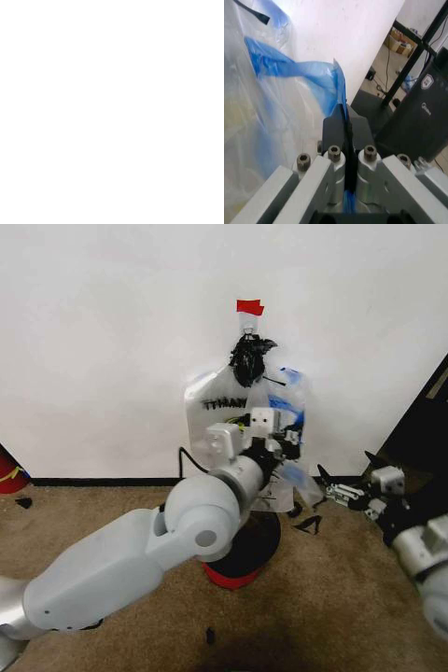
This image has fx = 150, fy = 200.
Camera distance of the spot at [403, 191]?
6.4 centimeters
Is the spot at [299, 170] located more distant from the camera compared to the spot at [391, 132]? True or false?
False
distance from camera to the spot at [398, 120]?
64.3 centimeters
Let me know the depth of the spot at [431, 94].
55.9 centimeters
Which of the spot at [364, 193] and the spot at [421, 192] is at the front, depth-wise?
The spot at [421, 192]
Not the pixel distance, the real one: how far is the spot at [299, 170] from the spot at [431, 94]?
60.3 centimeters
